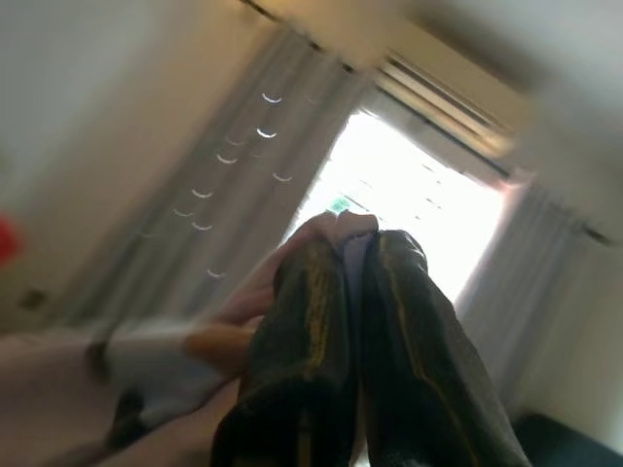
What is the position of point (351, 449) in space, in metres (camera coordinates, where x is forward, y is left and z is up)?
(0.066, -0.008, -0.038)

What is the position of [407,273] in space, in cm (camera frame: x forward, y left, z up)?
(7.2, -1.9, -0.8)

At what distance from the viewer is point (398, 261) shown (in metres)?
0.076

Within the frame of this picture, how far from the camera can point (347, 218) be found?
96 millimetres

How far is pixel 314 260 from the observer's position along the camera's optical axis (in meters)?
0.078

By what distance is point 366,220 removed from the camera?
9.5cm

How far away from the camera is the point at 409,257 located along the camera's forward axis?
0.078 meters

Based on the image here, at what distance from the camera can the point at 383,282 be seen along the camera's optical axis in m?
0.071

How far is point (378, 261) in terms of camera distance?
0.077 m

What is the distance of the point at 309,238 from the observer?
0.291 ft
